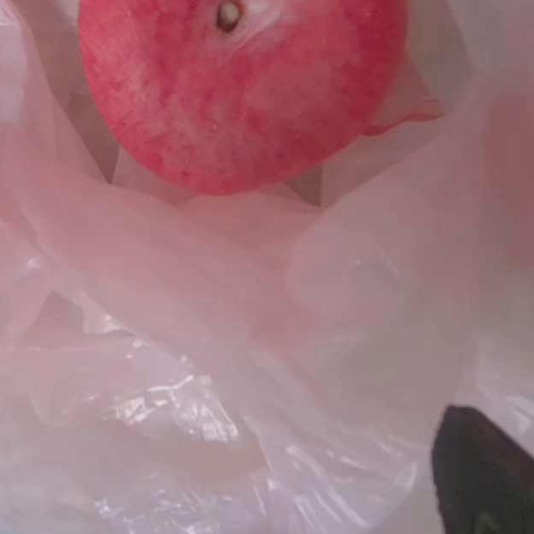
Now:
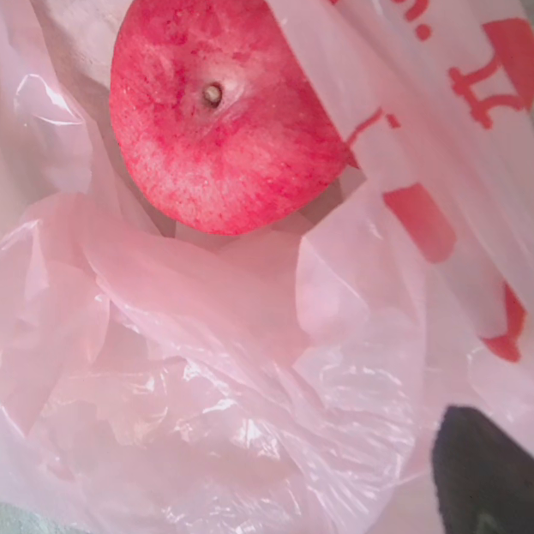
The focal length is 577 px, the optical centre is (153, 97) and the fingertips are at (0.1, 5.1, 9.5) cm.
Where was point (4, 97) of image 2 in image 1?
out of view
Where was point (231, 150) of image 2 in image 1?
[256, 89]
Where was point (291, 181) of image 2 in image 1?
[319, 139]
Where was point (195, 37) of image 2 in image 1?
out of view
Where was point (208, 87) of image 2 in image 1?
[226, 3]
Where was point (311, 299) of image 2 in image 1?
[313, 276]
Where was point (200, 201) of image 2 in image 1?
[199, 151]
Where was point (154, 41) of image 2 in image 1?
out of view
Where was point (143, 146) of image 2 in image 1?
[134, 67]
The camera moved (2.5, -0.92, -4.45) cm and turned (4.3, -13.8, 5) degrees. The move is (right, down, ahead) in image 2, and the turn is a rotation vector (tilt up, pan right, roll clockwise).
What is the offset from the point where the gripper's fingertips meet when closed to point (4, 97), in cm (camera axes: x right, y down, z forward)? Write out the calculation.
Same point in image 1: out of view, so can't triangulate
Depth: about 27.2 cm
Right of the camera = (x - centre x) * depth / focal length = (4 - 153) * 27.2 / 577 = -7.0 cm
Down from the camera = (y - centre y) * depth / focal length = (97 - 97) * 27.2 / 577 = 0.0 cm
From the fingertips = (right, down, depth) - fingertips = (-7.0, 0.0, 27.2) - (0.1, 5.1, 9.5) = (-7.1, -5.1, 17.7) cm
Between the fingers? no
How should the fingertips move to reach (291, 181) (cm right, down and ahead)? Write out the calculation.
Same point in image 1: (319, 139)
Lens distortion: small
With the camera's turn undone = (319, 139) rotated by (-4.3, 13.8, -5) degrees = (492, 167)
Shift in x = 492 - 291 = 201 px
Pixels from centre = 492 - 153 = 339 px
Depth = (focal length * move right - pixels from centre * move ahead) / shift = (577 * 2.5 - 339 * (-4.45)) / 201 = (1442.5 - (-1508.55)) / 201 = 2951.05 / 201 = 14.7 cm
Right of the camera = (x - centre x) * depth / focal length = (291 - 153) * 14.7 / 577 = 3.5 cm
Down from the camera = (y - centre y) * depth / focal length = (181 - 97) * 14.7 / 577 = 2.1 cm
From the fingertips = (right, down, depth) - fingertips = (3.5, 2.1, 14.7) - (0.1, 5.1, 9.5) = (3.4, -3.0, 5.2) cm
Between the fingers? no
